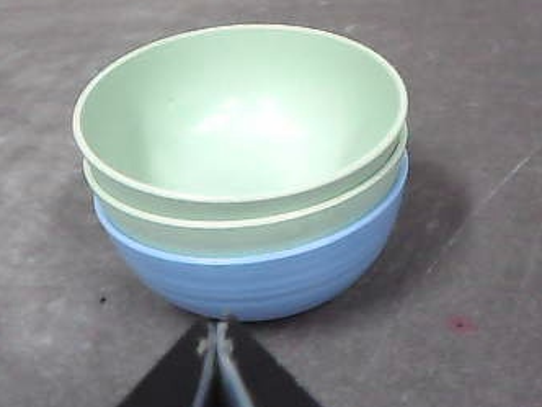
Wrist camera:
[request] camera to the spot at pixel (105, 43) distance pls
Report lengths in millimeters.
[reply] 628
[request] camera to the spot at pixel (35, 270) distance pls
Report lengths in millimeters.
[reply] 367
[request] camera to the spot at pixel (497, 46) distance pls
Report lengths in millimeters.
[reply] 518
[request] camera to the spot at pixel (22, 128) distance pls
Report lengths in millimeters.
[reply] 507
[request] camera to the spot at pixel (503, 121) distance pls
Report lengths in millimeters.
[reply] 432
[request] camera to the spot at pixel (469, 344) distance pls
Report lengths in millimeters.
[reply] 295
